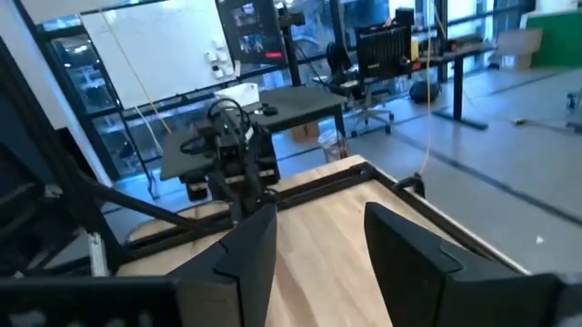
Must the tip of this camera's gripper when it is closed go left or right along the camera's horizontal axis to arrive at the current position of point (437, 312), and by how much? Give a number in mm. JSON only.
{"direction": "right", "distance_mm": 19}

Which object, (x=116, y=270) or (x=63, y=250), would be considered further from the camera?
(x=63, y=250)

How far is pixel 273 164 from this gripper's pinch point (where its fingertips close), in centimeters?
60.2

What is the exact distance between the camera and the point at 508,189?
2.102 meters

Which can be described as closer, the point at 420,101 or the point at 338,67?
the point at 338,67

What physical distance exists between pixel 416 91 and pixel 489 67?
183.0cm

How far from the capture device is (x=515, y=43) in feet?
13.836

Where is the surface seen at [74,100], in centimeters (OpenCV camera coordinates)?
(-232.7, -67.0, 304.7)

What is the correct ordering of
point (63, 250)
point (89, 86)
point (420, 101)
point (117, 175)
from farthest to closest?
point (420, 101), point (117, 175), point (89, 86), point (63, 250)

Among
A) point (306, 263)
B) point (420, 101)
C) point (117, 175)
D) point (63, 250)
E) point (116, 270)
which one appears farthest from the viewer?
point (420, 101)

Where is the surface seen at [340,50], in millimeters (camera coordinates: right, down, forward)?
(469, -1225, 3161)

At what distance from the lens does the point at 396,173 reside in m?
2.593

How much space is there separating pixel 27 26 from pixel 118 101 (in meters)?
0.984

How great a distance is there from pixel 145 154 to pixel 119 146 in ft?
1.018

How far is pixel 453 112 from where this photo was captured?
3.510m

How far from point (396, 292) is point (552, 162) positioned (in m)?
2.969

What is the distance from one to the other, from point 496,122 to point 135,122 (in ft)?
12.726

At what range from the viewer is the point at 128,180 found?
138.34 inches

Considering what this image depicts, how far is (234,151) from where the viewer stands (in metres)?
0.603

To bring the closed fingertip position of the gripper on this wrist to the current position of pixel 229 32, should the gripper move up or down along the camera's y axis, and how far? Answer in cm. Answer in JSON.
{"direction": "up", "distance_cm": 65.8}

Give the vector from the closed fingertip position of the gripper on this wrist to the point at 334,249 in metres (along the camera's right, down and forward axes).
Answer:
(0.072, 0.169, 0.542)

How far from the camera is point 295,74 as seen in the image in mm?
1540

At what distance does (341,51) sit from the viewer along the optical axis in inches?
124.01

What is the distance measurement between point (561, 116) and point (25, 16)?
204.83 inches

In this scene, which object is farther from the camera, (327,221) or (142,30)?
(142,30)

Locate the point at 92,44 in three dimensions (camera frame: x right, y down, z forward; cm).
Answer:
(-191.9, -112.1, 273.6)

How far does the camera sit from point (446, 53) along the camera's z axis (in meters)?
2.658
